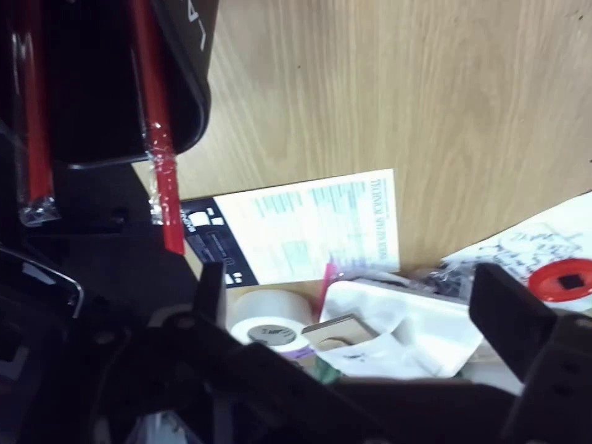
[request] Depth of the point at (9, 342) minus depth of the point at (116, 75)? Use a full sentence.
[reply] Relative to the camera, the point at (9, 342) is deeper than the point at (116, 75) by 1.051m.
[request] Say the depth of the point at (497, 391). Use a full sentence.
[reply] Along the camera's viewing axis, the point at (497, 391) is 0.097m out.
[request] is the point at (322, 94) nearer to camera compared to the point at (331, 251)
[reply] yes
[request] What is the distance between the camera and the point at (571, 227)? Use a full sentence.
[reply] The z-distance from the camera to the point at (571, 227) is 0.596m.
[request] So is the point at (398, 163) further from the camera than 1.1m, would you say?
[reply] no
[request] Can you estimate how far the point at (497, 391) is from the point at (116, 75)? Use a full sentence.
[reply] Measured in 3D, the distance from the point at (116, 75) to the point at (497, 391) is 0.275m.
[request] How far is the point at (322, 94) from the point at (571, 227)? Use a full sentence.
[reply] The estimated distance from the point at (571, 227) to the point at (322, 94) is 0.380m.
